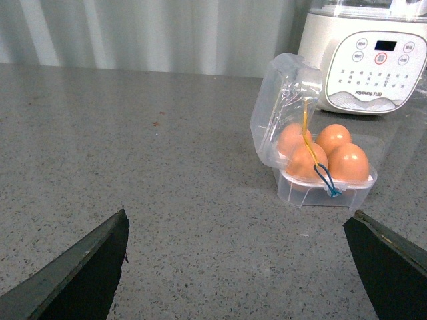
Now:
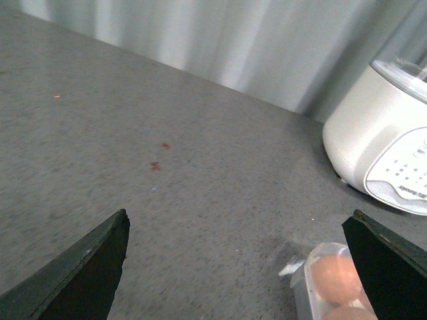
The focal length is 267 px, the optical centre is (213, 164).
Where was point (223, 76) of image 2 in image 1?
[204, 66]
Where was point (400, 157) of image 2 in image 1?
[344, 66]
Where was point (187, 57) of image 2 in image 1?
[170, 60]
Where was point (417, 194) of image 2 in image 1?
[373, 94]
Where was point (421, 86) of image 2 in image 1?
[342, 8]
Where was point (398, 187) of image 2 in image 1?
[355, 93]
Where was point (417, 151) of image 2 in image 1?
[355, 56]
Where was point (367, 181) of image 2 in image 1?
[328, 96]
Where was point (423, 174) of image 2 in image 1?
[369, 74]
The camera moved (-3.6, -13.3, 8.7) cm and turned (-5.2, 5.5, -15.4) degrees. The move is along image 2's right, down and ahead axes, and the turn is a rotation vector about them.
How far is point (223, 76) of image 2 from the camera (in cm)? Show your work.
Match in image 1: (204, 66)
Lens distortion: small
With the camera's turn undone = (204, 66) rotated by (5.2, -5.5, 15.4) degrees = (209, 35)
Shift in y = 35 - 76 = -41 px
Pixels from centre = 35 - 164 = -129 px
Depth = (focal length * move down - pixels from centre * move ahead) / shift = (267 * (-13.3) - (-129) * 8.7) / (-41) = (-3551.1 - (-1122.3)) / (-41) = -2428.8 / (-41) = 59.2 cm
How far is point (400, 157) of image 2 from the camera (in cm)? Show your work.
Match in image 1: (344, 66)
Lens distortion: small
With the camera's turn undone = (344, 66) rotated by (5.2, -5.5, 15.4) degrees = (341, 78)
Shift in y = 78 - 157 = -79 px
Pixels from centre = 78 - 164 = -86 px
Depth = (focal length * move down - pixels from centre * move ahead) / shift = (267 * (-13.3) - (-86) * 8.7) / (-79) = (-3551.1 - (-748.2)) / (-79) = -2802.9 / (-79) = 35.5 cm
